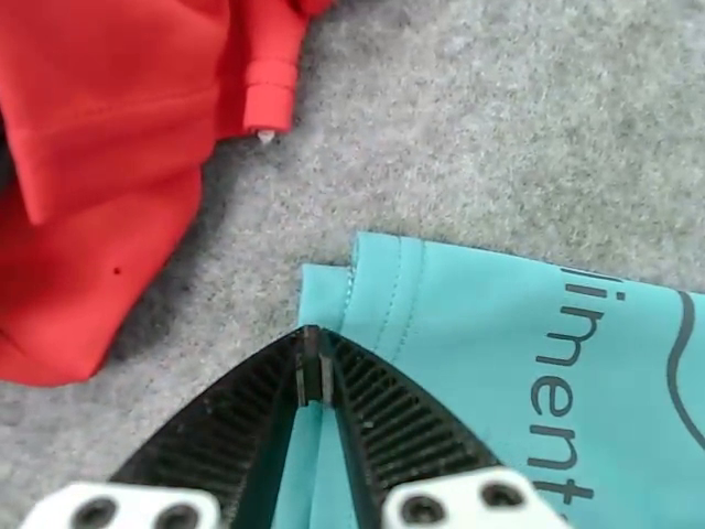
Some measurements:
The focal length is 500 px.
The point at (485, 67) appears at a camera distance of 16 cm.
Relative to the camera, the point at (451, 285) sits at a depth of 14 cm.
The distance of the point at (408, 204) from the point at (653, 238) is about 8 cm.
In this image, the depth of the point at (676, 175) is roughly 16 cm.
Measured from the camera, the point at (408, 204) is 16 cm away.
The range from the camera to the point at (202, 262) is 15 cm.
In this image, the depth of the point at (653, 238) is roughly 16 cm.
